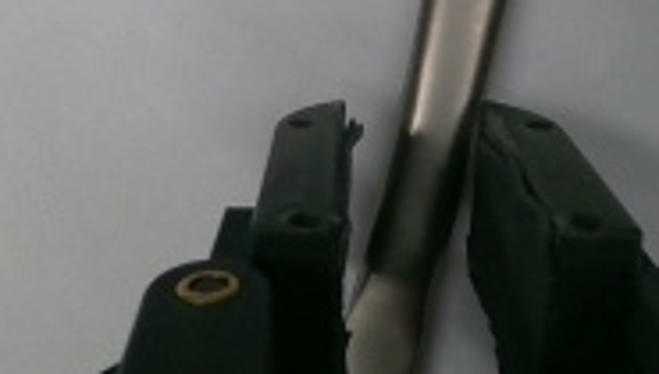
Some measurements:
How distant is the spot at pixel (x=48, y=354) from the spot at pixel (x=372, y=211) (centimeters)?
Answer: 5.6
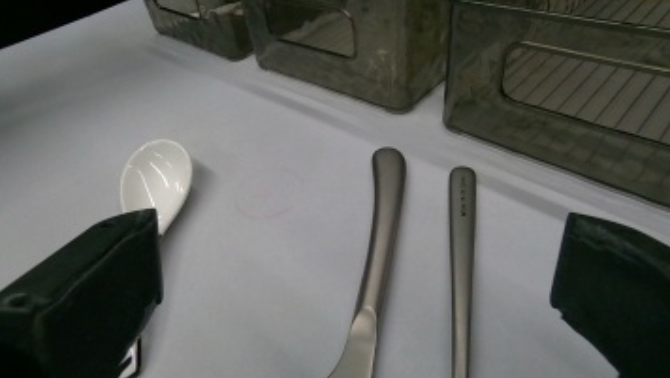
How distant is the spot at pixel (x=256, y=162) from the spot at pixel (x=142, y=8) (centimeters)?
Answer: 39.0
